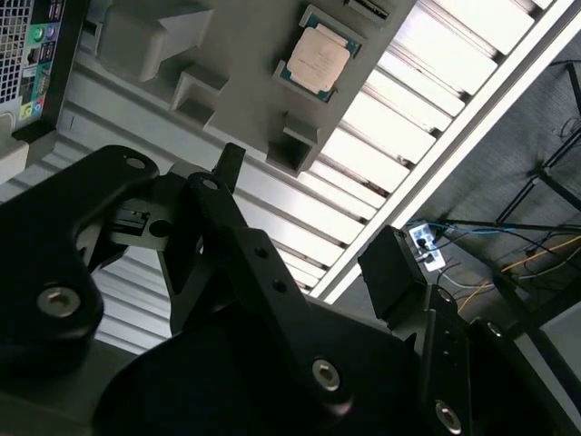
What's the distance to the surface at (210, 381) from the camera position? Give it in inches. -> approx. 2.5 inches
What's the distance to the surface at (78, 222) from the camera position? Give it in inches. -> approx. 2.9 inches
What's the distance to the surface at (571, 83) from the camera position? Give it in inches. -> approx. 41.5 inches
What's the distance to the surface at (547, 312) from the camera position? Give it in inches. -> approx. 48.6 inches
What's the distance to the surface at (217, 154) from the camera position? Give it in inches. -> approx. 14.5 inches
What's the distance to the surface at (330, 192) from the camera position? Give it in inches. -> approx. 15.3 inches
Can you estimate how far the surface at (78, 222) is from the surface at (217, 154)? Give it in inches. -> approx. 12.0 inches
